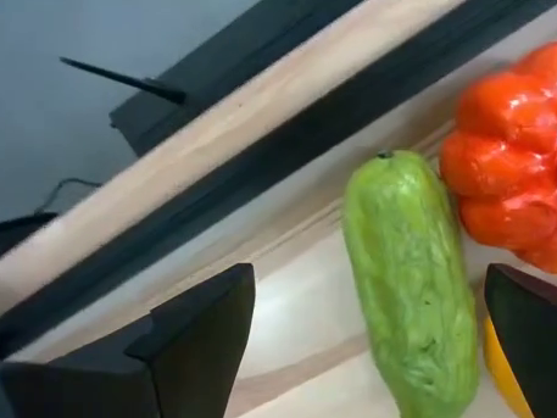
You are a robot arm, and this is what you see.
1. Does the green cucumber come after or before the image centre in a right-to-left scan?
Before.
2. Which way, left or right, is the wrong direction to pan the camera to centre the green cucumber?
Left.
